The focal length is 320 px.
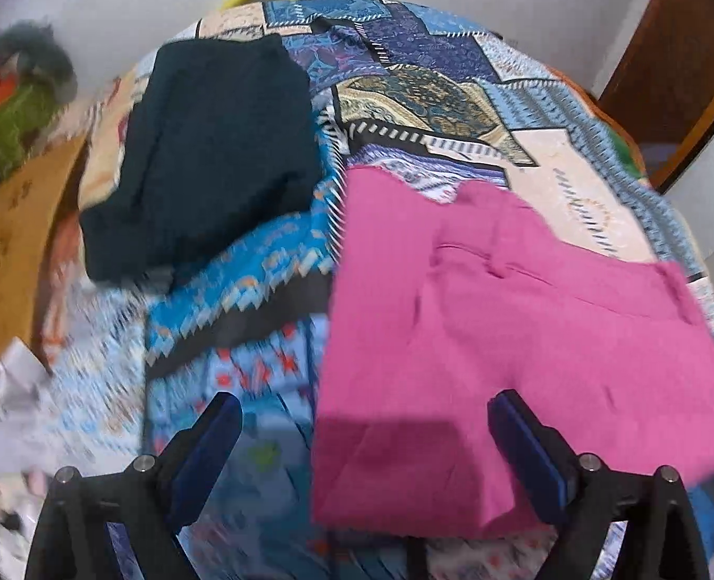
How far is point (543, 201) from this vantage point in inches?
11.16

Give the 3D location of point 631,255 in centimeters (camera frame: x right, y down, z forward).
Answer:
(28.2, -4.1, 24.2)

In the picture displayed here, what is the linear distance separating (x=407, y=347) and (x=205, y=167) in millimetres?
237

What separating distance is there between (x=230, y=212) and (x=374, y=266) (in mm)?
148

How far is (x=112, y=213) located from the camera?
0.759 feet

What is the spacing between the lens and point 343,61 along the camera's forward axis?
0.427 metres

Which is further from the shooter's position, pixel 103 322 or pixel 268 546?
pixel 103 322

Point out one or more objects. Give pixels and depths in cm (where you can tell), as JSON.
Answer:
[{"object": "pink pants", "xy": [512, 347]}, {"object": "folded dark garment", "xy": [208, 153], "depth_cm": 25.3}, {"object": "patchwork bedspread", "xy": [418, 95], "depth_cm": 29.7}]

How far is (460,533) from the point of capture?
0.078 m

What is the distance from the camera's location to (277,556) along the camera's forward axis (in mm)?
87

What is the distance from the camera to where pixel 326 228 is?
7.18 inches

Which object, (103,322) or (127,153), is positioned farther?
(127,153)

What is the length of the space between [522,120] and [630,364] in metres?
0.385

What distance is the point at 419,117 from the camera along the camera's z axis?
279 mm

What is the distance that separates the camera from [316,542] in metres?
0.089

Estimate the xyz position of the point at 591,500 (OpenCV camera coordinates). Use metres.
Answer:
(0.053, 0.047, 0.046)

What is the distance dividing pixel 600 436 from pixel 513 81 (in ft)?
1.745
